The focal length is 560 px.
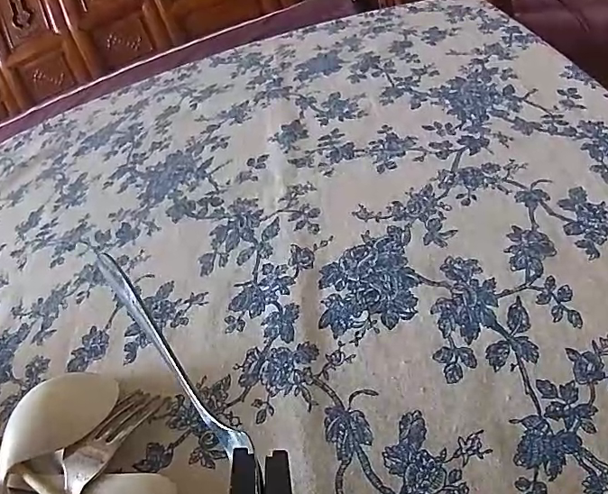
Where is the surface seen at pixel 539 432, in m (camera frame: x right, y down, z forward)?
(0.085, 0.062, 0.176)

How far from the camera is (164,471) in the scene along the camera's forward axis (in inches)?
8.10

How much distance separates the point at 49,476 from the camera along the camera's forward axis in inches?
7.82

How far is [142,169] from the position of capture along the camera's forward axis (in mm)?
434

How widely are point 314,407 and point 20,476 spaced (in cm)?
13.0

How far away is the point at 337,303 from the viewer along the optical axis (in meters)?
0.255

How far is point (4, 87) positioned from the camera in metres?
1.257

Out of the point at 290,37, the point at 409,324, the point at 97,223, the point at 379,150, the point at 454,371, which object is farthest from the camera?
the point at 290,37

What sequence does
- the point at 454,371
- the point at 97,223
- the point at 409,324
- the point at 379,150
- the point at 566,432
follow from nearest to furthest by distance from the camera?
1. the point at 566,432
2. the point at 454,371
3. the point at 409,324
4. the point at 379,150
5. the point at 97,223

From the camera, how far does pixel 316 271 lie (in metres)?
0.277

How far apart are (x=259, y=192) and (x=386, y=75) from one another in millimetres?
176

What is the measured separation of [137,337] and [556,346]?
20.0 centimetres

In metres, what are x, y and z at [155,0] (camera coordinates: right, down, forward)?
(-0.328, -0.584, 1.173)

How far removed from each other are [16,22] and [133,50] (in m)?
0.332

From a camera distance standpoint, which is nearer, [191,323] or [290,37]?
[191,323]

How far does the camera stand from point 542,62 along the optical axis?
40.4 cm

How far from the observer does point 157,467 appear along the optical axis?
208 mm

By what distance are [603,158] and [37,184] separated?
1.564ft

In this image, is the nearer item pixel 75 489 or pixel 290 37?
pixel 75 489

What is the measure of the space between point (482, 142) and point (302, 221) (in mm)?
122

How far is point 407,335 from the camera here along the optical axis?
229mm

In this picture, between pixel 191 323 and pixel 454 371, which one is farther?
pixel 191 323

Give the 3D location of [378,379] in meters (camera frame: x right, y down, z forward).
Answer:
(0.030, 0.052, 0.215)
